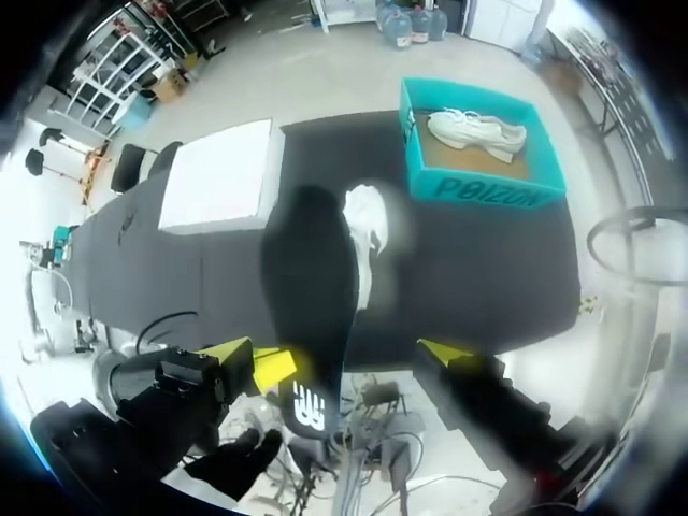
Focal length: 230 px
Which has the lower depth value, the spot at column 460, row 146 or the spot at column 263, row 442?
The nearer one is the spot at column 460, row 146.
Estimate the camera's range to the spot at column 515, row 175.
Roughly 0.469 metres.
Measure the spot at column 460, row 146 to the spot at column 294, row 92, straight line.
That's roughly 1.646 metres.
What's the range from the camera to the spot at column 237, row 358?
Roughly 0.085 metres.
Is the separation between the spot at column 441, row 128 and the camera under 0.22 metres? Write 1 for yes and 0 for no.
0
